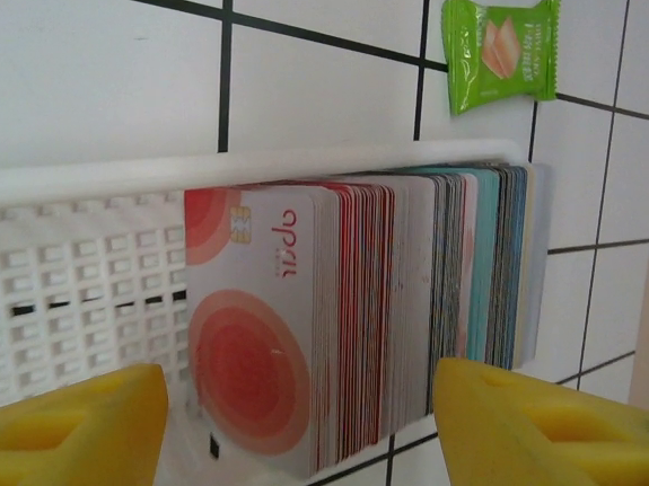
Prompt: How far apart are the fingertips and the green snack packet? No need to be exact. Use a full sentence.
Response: Distance from the claw tips to the green snack packet is estimated at 198 mm.

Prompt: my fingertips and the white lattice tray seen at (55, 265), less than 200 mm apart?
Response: yes

